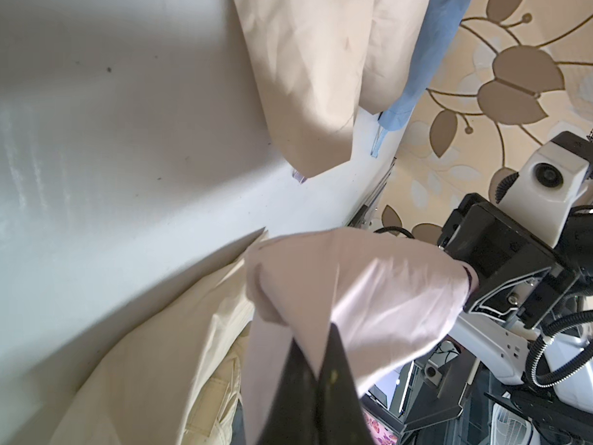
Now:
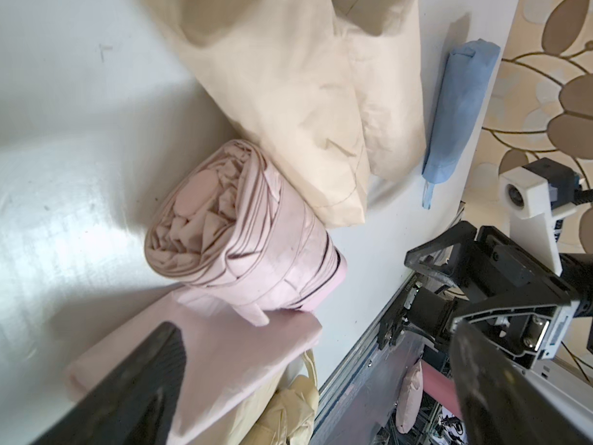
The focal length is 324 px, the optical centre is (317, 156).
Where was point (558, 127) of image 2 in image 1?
[487, 93]
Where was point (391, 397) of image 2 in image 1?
hidden
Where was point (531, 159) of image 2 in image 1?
[460, 120]
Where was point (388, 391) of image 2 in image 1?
hidden
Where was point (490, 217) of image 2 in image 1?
[416, 173]
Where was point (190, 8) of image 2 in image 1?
out of view
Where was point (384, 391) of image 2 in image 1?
hidden
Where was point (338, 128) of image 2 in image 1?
[364, 17]
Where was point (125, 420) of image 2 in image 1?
on the gripper
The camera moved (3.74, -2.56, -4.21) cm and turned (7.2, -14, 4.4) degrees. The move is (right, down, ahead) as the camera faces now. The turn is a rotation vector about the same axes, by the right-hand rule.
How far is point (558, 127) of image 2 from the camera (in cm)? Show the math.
Same point in image 1: (487, 93)
Lens distortion: small
Corrected for the turn = (487, 93) rotated by (-7.2, 14, -4.4) degrees = (595, 109)
Disparity in x = 595 - 558 = 37 px
Pixels from centre = 595 - 317 = 278 px
Depth = (focal length · move right - pixels from centre · move ahead) / disparity = (324 · 3.74 - 278 · (-4.21)) / 37 = (1211.76 - (-1170.38)) / 37 = 2382.14 / 37 = 64.4 cm
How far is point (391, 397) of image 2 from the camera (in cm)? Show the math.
Same point in image 1: hidden, so can't triangulate
Depth ≈ 80.7 cm
